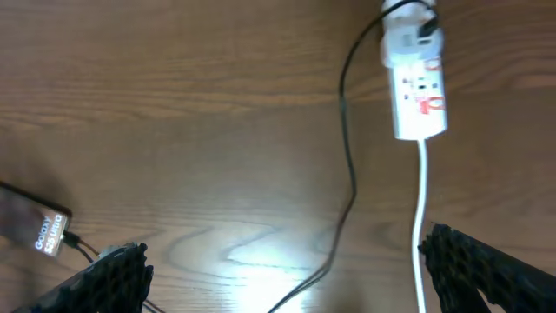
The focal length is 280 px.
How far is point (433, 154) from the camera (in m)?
0.411
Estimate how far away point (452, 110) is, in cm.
41.0
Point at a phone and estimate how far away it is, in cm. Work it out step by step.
Position in the image: (36, 218)
Edge pixels: (19, 242), (37, 196)
Apparent span = √((37 − 19)² + (242 − 196)²) = 49 px
Real span ≈ 8.4 cm
Distance from the camera = focal length × real span ÷ apparent span = 280 × 8.4 ÷ 49 = 48.0 cm
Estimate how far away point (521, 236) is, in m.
0.396
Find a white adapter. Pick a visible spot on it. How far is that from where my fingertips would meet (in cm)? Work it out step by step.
Where the fingertips would meet: at (274, 258), depth ≈ 9.5 cm
White adapter: at (412, 61), depth ≈ 36.9 cm
Forward = object depth − fingertip depth = 36.9 − 9.5 = 27.4 cm
Right of the fingertips ≈ 18.0 cm
Down from the fingertips ≈ -15.8 cm
Straight-line distance = √(forward² + right² + down²) = √(27.4² + 18.0² + (-15.8)²) = 36.4 cm
